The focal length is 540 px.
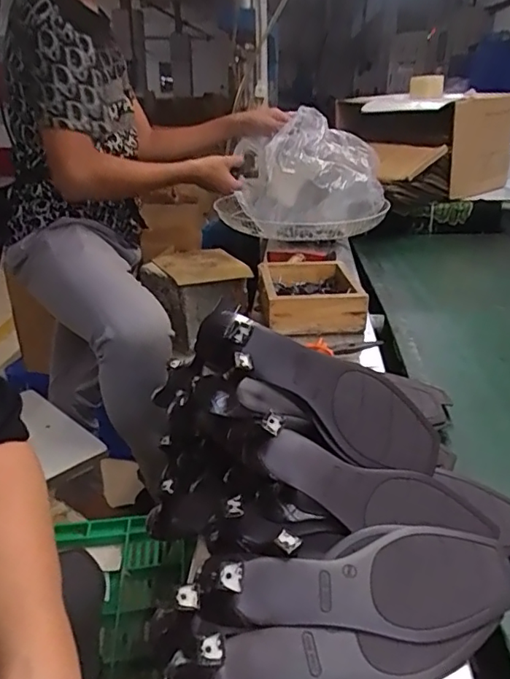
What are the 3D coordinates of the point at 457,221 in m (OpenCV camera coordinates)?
(0.590, -0.345, 1.576)

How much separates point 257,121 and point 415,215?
56.1 cm

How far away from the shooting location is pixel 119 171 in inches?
39.56

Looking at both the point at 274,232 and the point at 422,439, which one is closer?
the point at 422,439

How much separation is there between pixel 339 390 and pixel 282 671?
21.2 centimetres

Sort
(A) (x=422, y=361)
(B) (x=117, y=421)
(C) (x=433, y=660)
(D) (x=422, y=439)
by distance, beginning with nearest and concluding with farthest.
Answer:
(C) (x=433, y=660) < (D) (x=422, y=439) < (A) (x=422, y=361) < (B) (x=117, y=421)

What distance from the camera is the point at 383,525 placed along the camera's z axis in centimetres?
41.4

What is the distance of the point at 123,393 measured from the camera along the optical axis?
0.896 meters

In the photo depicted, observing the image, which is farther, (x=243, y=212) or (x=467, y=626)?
(x=243, y=212)

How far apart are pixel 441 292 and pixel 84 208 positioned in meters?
0.741

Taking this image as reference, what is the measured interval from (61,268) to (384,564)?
772mm

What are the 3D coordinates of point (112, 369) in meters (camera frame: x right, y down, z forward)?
(-0.225, 0.048, 0.864)

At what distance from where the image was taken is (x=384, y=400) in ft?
1.538

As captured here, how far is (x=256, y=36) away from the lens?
1.657 m

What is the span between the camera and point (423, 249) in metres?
1.471

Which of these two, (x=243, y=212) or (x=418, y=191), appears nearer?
(x=243, y=212)

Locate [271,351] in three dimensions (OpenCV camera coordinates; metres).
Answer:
(0.014, 0.010, 0.457)

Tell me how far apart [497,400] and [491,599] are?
0.350 metres

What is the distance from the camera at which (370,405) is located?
18.27 inches

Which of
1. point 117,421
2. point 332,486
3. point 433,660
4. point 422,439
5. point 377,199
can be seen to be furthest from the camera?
point 377,199

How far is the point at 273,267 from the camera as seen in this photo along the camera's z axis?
96.2cm

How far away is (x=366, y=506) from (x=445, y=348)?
1.531 ft

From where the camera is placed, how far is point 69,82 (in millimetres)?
952
